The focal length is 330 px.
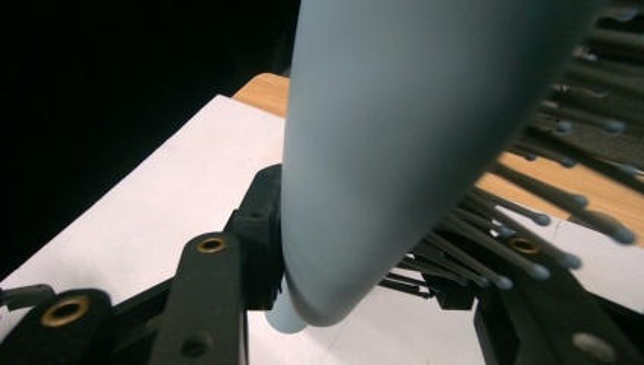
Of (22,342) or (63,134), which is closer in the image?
(22,342)

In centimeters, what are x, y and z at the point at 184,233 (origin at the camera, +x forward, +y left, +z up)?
(40.2, 16.7, -6.2)

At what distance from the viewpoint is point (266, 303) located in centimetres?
8.0

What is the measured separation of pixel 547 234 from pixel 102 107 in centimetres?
99.2

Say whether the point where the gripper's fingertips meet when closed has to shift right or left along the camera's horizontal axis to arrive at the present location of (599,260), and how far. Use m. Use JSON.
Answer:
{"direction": "right", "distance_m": 0.228}

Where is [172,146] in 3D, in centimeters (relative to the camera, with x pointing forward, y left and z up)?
(51.4, 23.3, 5.5)

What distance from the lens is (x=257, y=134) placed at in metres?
0.486

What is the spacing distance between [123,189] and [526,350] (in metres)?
0.534

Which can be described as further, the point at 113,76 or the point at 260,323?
the point at 113,76

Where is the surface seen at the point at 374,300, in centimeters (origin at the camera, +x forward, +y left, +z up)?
(30.3, -4.9, -10.8)

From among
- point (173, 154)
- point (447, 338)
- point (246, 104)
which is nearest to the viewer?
point (447, 338)

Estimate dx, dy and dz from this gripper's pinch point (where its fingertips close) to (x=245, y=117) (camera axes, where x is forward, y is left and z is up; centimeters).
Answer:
(40.4, 12.8, 10.7)

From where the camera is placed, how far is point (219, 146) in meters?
0.487

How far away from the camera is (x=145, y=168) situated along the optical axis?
49.8cm

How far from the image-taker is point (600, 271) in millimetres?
274

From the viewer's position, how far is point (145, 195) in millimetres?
460

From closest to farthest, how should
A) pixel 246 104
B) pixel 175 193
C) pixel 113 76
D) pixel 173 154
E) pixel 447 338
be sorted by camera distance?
pixel 447 338 < pixel 175 193 < pixel 173 154 < pixel 246 104 < pixel 113 76

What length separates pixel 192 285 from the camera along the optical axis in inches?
2.41

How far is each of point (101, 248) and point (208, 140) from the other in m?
0.202

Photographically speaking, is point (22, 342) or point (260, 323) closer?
point (22, 342)

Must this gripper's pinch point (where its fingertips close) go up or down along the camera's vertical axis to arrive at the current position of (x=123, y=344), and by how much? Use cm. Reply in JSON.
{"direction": "down", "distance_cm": 2.3}

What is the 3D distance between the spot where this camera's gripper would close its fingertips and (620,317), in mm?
72

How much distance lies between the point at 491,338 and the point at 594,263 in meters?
0.293

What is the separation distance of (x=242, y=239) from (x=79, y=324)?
3.4 cm

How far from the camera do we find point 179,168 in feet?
1.571

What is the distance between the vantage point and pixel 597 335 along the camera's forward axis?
5.1 centimetres
